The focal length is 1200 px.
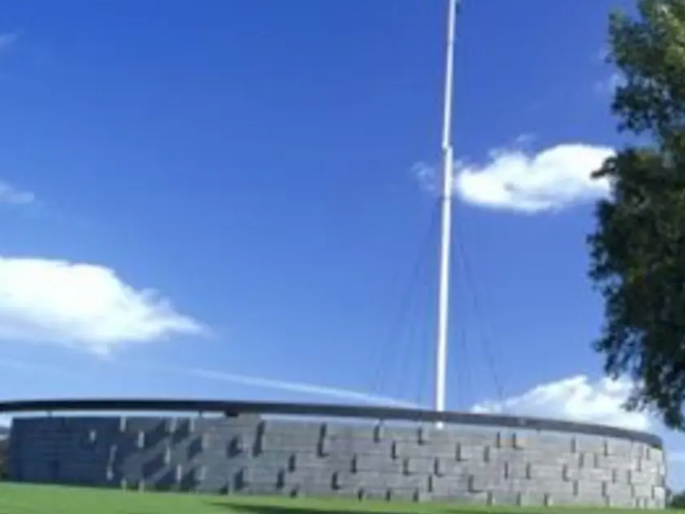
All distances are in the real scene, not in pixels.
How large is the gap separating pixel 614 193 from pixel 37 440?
92.2 ft

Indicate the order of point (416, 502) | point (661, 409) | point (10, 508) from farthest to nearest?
point (416, 502), point (661, 409), point (10, 508)

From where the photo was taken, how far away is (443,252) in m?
56.6

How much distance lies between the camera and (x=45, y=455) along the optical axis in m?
45.1

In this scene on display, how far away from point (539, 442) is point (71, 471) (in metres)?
17.0

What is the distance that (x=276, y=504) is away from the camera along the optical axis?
3096 centimetres

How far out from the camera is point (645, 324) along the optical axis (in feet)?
77.1

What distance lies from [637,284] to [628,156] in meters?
2.75

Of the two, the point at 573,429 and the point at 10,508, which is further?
the point at 573,429

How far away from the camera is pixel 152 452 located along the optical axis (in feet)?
139

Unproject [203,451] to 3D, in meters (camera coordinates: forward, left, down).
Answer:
(41.72, 4.83, 6.76)

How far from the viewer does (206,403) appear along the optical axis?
140 feet

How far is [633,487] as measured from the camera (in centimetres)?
4657

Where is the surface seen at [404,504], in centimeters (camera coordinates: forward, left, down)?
(3715, -192, 766)

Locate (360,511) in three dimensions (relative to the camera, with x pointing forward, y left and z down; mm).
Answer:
(29814, -438, 6312)

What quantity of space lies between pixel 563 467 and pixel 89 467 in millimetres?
17089

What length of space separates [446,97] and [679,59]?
37039 mm

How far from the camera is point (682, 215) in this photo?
21836 millimetres

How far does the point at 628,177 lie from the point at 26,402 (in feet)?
99.5

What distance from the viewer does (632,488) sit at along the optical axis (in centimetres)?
4647

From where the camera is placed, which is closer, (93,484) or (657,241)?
(657,241)

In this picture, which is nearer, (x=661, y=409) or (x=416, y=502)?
(x=661, y=409)

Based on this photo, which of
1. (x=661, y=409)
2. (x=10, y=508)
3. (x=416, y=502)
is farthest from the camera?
(x=416, y=502)
